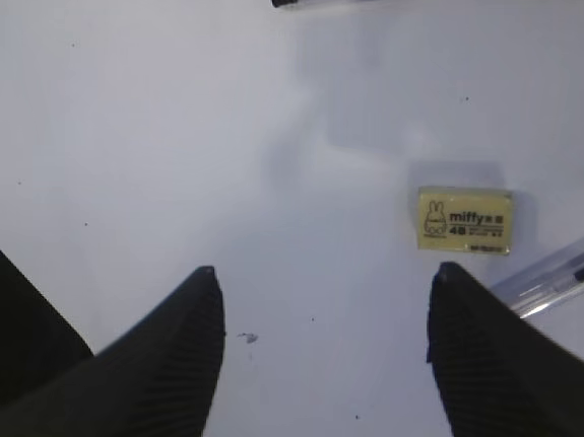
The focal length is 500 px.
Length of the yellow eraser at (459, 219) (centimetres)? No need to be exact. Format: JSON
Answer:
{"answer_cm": 3}
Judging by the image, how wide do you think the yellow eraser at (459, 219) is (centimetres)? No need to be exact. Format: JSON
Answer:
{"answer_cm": 2}
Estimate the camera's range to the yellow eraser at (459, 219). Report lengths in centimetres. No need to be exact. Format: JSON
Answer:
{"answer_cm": 18}
